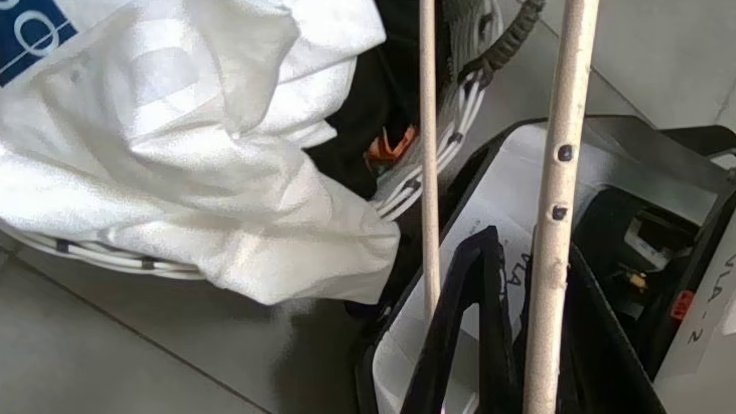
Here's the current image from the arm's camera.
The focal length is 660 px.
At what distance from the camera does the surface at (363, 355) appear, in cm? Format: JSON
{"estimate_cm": 51.3}
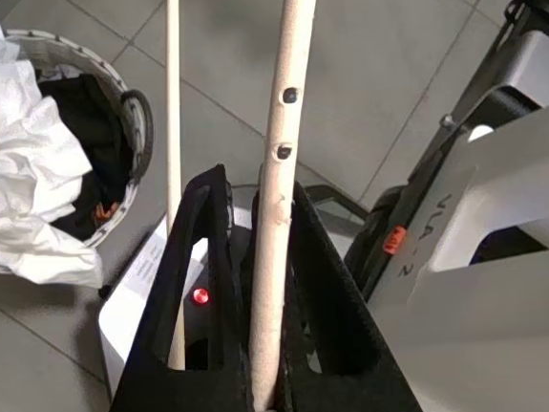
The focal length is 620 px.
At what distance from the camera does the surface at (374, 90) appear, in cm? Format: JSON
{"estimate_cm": 152.8}
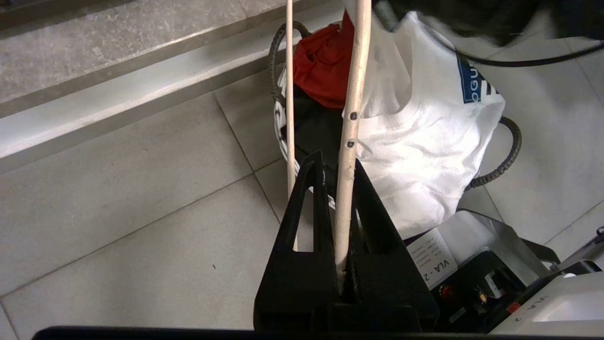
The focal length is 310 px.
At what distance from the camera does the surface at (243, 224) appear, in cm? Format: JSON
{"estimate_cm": 79.9}
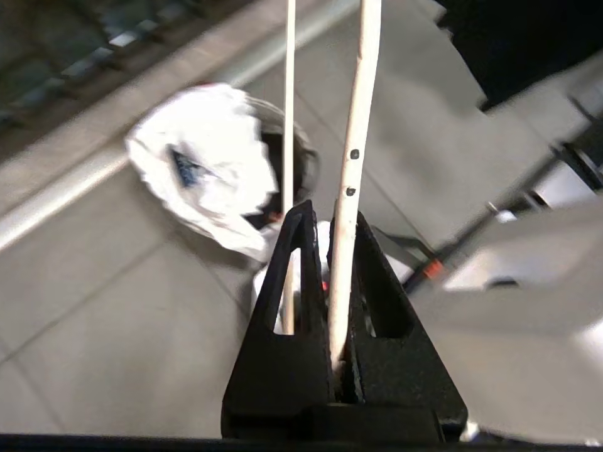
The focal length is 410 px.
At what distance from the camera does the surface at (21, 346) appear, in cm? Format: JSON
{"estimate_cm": 117.6}
